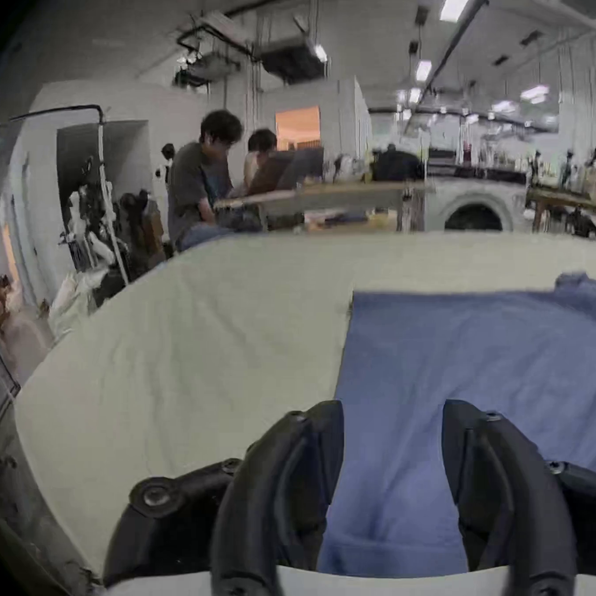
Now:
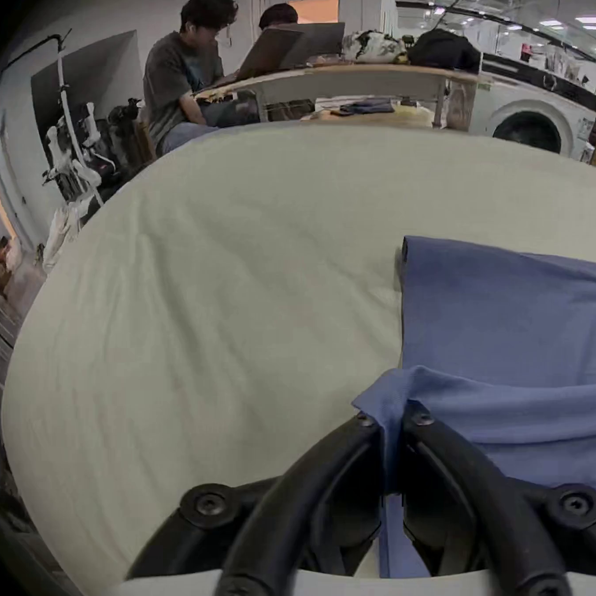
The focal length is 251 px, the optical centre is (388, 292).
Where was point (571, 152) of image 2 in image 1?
[512, 226]
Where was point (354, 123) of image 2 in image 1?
[334, 232]
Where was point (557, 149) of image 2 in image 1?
[500, 227]
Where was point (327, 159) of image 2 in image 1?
[315, 258]
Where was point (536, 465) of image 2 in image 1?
[416, 374]
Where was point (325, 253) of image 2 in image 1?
[314, 303]
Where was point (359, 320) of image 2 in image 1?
[329, 326]
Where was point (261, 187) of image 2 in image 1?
[275, 274]
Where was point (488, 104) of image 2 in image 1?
[436, 204]
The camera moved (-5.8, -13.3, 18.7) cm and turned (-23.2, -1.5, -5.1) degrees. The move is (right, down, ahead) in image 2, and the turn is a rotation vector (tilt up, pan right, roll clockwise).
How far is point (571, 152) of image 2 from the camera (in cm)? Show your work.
Same point in image 1: (512, 226)
Lens distortion: too large to triangulate
Estimated depth ≈ 83.7 cm
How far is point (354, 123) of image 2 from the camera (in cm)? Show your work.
Same point in image 1: (334, 232)
Lens distortion: too large to triangulate
Estimated depth ≈ 60.7 cm
